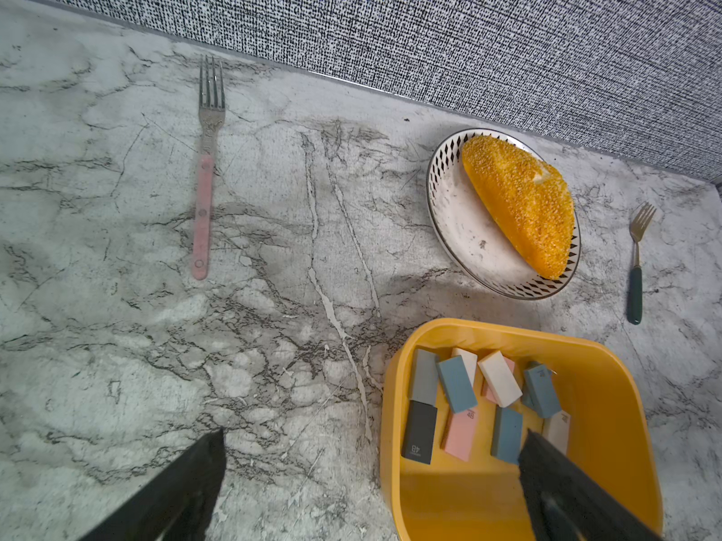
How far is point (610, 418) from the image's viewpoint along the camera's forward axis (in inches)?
10.90

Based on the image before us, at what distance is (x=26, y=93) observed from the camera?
0.268 metres

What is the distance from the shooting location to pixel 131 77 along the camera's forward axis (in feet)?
0.982

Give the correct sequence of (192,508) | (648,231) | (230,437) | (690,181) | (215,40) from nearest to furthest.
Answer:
(192,508), (230,437), (215,40), (648,231), (690,181)

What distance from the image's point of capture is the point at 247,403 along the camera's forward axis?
9.47 inches

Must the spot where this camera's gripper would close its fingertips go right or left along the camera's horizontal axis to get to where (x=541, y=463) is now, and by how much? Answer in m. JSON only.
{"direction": "right", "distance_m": 0.046}

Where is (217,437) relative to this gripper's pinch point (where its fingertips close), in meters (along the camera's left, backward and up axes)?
(0.046, 0.001, 0.004)

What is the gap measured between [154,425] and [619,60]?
632 millimetres

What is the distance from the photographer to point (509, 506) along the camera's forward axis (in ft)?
0.881

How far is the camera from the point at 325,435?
248mm

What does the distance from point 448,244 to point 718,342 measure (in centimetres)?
43.8

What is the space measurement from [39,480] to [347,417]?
0.674ft

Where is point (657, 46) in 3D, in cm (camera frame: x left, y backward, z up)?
(-37.3, -37.9, 26.5)

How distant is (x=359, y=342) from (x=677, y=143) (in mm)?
640

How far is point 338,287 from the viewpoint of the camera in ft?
0.954

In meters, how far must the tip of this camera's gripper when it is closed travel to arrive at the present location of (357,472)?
0.184

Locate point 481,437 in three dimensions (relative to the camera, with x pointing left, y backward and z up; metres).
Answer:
(-0.114, -0.281, -0.147)

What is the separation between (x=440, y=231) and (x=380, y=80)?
0.231 meters

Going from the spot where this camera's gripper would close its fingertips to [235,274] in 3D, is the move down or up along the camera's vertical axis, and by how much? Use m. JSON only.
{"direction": "up", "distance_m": 0.048}

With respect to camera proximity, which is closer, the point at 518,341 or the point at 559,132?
the point at 518,341

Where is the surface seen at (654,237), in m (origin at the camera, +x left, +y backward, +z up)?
(-0.441, -0.449, 0.046)

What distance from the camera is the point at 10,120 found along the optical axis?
258 millimetres

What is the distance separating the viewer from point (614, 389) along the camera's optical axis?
0.910ft

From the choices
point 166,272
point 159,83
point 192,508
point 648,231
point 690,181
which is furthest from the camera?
point 690,181

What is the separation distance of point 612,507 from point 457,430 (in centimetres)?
22.6

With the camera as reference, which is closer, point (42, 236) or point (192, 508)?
point (192, 508)

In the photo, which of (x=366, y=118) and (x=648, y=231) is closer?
(x=366, y=118)
